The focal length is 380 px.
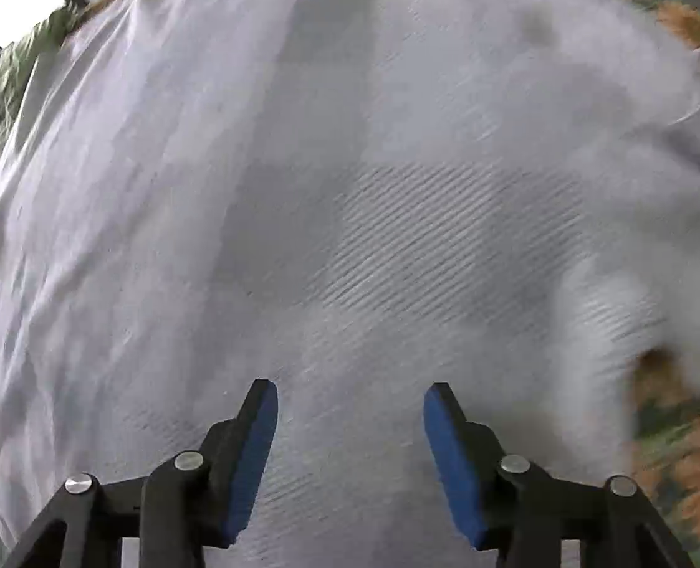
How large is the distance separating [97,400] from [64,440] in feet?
0.16

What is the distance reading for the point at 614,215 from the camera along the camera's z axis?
118 millimetres

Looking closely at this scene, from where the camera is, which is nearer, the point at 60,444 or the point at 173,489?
the point at 173,489

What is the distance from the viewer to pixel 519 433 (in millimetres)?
114

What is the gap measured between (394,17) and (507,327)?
0.16 m

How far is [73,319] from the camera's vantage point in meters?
0.19

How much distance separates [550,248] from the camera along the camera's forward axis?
0.12 m

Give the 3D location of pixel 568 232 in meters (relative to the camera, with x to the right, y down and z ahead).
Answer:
(0.080, -0.019, 0.124)

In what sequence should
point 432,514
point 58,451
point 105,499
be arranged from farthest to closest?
point 58,451, point 432,514, point 105,499

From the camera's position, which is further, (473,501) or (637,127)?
(637,127)

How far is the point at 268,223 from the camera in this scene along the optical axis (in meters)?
0.16

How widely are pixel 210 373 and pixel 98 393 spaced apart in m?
0.08

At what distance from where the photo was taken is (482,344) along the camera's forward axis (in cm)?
12.6

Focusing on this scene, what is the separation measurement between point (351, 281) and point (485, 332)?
53 mm

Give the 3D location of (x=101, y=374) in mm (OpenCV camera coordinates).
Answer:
(-134, 49, 171)

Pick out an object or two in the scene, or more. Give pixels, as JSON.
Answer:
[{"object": "green cloth", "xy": [12, 64]}]

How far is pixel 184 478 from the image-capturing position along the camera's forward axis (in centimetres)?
6.6

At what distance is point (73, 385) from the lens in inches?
6.94
